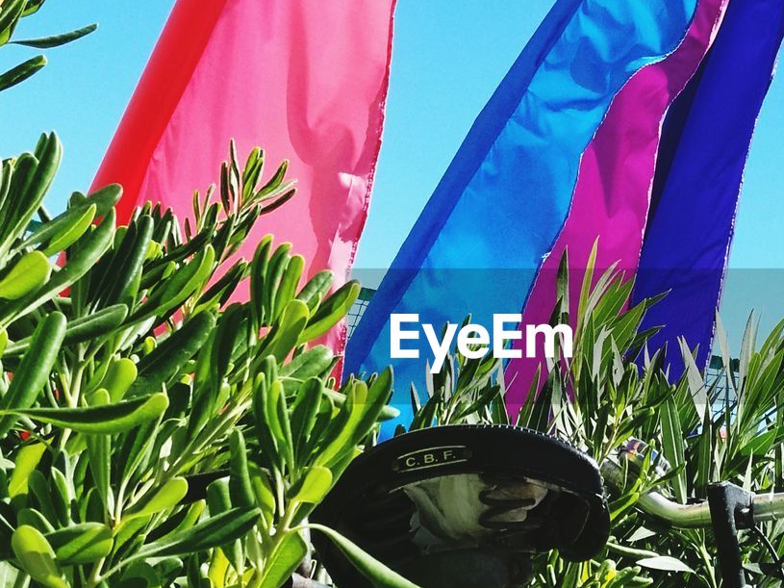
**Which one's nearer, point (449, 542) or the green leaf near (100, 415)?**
The green leaf near (100, 415) sits closer.

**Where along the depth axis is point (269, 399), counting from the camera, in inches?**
Around 40.7 in.

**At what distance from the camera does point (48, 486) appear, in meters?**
Roughly 1.033 m from the viewpoint.

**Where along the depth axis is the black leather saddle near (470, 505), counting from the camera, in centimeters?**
The camera is 139.6 cm from the black leather saddle near (470, 505).

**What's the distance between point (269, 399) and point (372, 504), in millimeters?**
Straight line: 382 mm.

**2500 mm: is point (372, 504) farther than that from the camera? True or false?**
false

